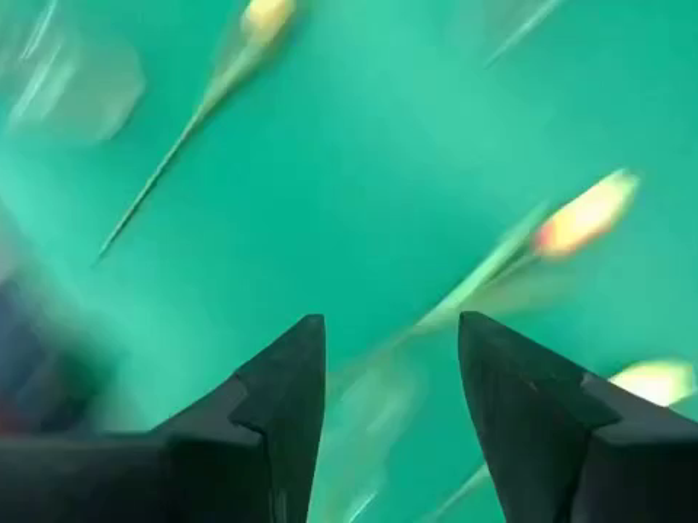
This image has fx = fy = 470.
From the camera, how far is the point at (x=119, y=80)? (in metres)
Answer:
About 0.477 m from the camera.
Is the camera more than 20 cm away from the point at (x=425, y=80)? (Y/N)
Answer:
Y
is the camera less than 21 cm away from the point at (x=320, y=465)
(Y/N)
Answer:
N
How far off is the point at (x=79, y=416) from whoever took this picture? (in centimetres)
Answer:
50.5 cm, roughly.
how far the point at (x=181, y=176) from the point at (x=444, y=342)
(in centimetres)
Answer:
Close to 29.5 cm.
